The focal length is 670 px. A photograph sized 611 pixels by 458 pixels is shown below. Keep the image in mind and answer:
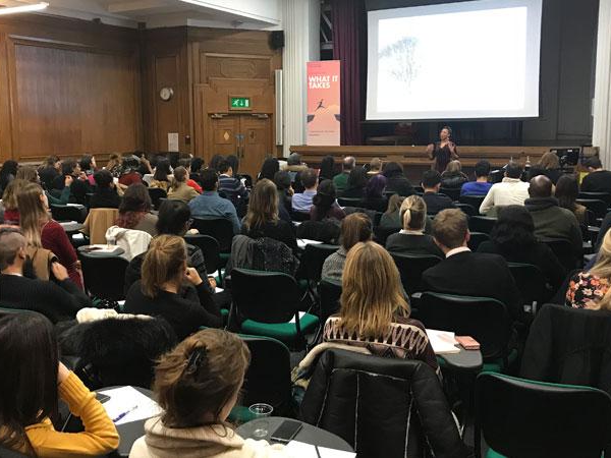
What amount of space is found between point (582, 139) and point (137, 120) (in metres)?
9.28

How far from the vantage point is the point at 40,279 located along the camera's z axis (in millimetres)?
3771

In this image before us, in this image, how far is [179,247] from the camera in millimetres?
3219

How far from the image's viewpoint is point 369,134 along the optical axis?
15.0 m

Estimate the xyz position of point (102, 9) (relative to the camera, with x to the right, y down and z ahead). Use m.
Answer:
(-3.89, -4.20, 12.81)

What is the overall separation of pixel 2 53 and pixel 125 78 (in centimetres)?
285

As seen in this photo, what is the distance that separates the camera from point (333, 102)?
13.8 m

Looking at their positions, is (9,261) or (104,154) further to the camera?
(104,154)

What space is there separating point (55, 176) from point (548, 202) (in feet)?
21.0

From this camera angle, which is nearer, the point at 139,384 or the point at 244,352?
the point at 244,352

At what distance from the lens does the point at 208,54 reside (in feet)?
44.8

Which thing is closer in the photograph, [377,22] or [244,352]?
[244,352]

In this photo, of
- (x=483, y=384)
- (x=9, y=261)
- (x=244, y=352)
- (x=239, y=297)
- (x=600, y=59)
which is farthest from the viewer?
(x=600, y=59)

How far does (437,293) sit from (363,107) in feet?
37.2

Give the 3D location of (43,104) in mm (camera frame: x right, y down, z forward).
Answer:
(-4740, -2254, 12076)

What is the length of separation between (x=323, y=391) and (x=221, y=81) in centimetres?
1209

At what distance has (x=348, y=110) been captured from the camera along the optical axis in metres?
14.5

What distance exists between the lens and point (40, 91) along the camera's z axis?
12.0 metres

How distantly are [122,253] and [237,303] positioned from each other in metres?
1.16

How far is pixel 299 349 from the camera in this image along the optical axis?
4387 mm

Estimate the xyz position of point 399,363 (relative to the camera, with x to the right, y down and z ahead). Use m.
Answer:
(0.32, 0.46, 2.30)

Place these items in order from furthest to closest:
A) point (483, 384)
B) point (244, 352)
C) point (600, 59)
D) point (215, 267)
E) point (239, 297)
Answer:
point (600, 59), point (215, 267), point (239, 297), point (483, 384), point (244, 352)

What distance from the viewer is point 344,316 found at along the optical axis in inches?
105
